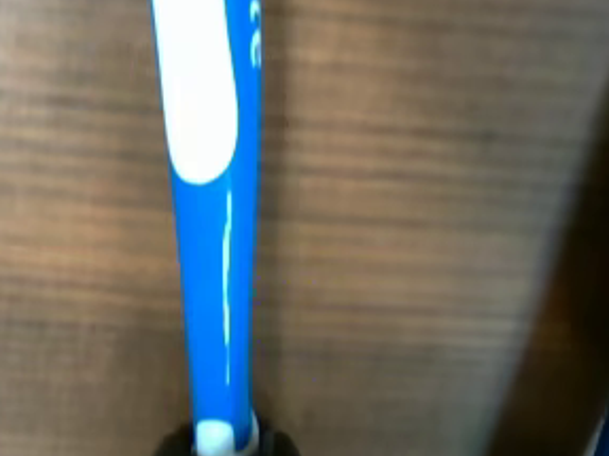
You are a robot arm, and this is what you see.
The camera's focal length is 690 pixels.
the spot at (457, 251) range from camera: 9 cm
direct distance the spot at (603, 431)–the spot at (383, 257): 4 cm
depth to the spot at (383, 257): 9 cm
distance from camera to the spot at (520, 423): 10 cm
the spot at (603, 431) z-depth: 10 cm
